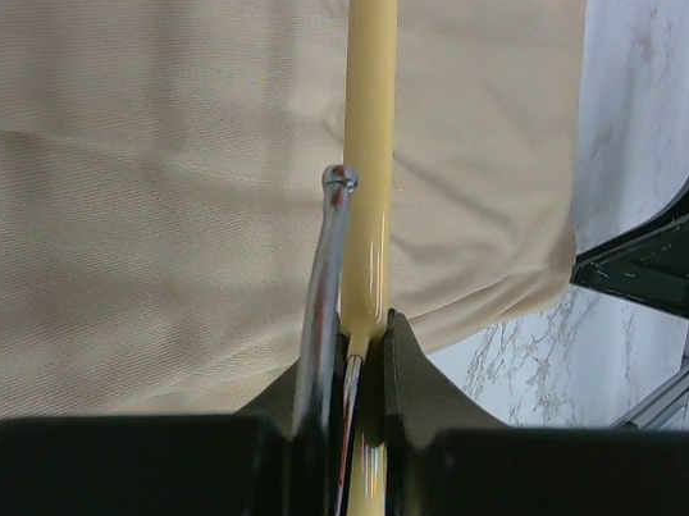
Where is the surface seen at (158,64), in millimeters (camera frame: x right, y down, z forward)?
(-64, -67, 177)

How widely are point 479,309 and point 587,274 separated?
7.6 cm

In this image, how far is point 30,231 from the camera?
6.37 inches

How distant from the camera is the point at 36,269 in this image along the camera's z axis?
162 mm

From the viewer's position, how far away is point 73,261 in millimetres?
167

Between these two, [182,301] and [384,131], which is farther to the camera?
[182,301]

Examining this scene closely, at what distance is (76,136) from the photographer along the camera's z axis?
0.544 feet

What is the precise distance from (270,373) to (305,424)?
0.148 m

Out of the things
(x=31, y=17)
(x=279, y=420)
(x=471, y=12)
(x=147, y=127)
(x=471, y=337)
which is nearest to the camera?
(x=279, y=420)

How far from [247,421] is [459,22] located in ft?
0.872

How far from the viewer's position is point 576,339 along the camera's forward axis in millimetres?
422

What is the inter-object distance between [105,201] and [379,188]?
105mm

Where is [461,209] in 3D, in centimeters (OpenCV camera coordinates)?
(6.3, -2.6, 26.5)

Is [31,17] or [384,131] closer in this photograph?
[384,131]

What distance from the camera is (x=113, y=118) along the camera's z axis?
172 mm

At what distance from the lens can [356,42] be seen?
118 millimetres

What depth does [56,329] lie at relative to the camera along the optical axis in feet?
0.534

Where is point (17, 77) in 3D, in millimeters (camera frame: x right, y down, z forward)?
(-97, -54, 154)

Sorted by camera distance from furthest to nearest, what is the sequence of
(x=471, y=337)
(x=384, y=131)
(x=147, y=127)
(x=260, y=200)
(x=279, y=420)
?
(x=471, y=337)
(x=260, y=200)
(x=147, y=127)
(x=384, y=131)
(x=279, y=420)

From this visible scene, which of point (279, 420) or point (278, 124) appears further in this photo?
point (278, 124)

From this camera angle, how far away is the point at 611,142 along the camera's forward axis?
1.288 feet

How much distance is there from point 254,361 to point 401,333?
0.100 metres

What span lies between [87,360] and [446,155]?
18.3cm
